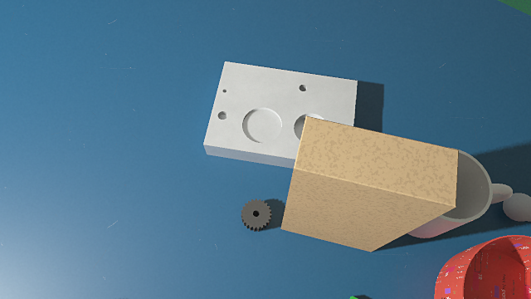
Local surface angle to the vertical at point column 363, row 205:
0°
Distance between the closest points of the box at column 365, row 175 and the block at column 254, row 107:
3.5 cm
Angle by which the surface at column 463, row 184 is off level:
90°
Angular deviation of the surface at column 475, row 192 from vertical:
0°
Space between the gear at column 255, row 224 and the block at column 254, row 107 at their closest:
4.8 cm
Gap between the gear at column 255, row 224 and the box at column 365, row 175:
1.3 cm
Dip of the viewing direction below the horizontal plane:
67°
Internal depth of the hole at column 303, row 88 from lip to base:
0.9 cm
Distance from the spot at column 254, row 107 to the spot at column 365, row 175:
23.0 cm
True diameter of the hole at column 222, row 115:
1.1 cm
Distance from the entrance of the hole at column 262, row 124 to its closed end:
0.5 cm
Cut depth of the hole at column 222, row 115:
0.7 cm
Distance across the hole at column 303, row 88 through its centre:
1.0 cm
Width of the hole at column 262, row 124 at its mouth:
4.6 cm
